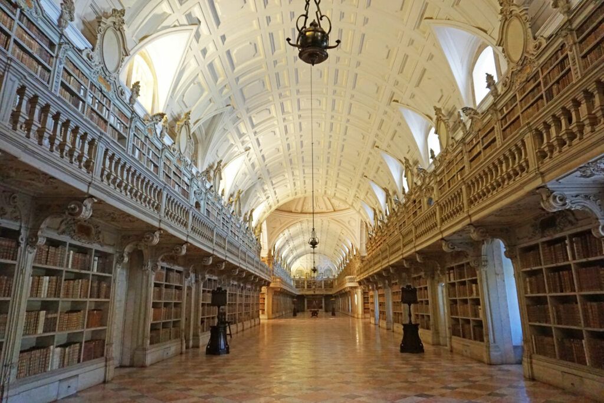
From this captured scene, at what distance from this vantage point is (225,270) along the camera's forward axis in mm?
17266

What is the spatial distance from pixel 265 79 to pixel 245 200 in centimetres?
1054

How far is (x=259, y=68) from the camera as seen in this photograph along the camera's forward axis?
14.8 meters

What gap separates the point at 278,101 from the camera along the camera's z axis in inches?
689

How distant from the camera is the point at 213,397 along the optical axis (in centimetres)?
610

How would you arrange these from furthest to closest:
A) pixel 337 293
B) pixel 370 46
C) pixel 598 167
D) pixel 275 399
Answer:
pixel 337 293
pixel 370 46
pixel 275 399
pixel 598 167

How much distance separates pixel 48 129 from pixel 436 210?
8.30m

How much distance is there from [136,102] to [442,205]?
7.94 metres

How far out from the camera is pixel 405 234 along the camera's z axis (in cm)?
1383

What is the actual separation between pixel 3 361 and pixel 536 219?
29.0 feet

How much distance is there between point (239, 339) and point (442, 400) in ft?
38.4

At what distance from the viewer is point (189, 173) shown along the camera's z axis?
38.8 ft

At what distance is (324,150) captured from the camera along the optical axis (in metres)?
23.3

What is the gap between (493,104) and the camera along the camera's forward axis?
702cm

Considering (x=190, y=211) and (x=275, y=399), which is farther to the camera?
(x=190, y=211)

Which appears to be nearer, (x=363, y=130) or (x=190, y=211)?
(x=190, y=211)

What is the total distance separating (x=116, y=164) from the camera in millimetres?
6379

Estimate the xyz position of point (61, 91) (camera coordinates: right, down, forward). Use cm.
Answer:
(-352, -162, 580)

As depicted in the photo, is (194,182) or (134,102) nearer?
(134,102)

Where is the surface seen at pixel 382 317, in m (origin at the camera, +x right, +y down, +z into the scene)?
(4.60, 6.61, 22.62)

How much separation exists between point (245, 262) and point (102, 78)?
40.9 ft

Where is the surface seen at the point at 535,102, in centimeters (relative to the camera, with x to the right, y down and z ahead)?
(344, -146, 583)

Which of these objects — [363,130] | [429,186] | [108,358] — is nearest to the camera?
[108,358]
